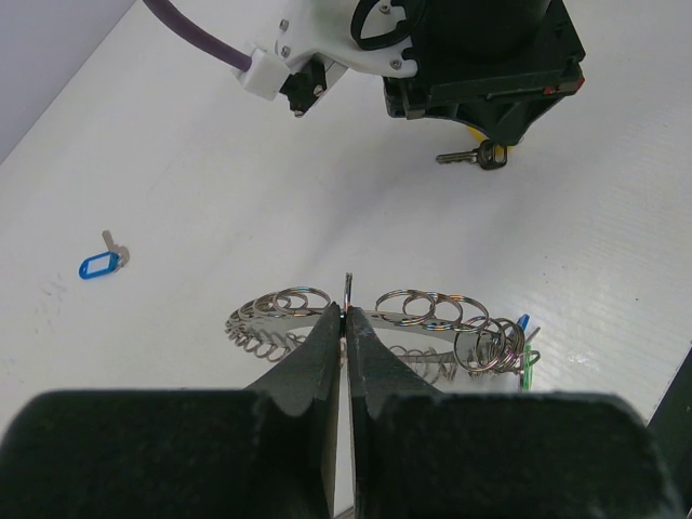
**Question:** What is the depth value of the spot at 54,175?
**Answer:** approximately 49.0 cm

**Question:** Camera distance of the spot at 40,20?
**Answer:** approximately 50.3 cm

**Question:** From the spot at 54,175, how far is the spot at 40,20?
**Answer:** approximately 19.1 cm

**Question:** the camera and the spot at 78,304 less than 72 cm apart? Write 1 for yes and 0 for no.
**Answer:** 1

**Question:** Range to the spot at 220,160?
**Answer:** approximately 41.2 cm

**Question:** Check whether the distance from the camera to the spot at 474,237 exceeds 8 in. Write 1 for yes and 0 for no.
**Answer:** 1

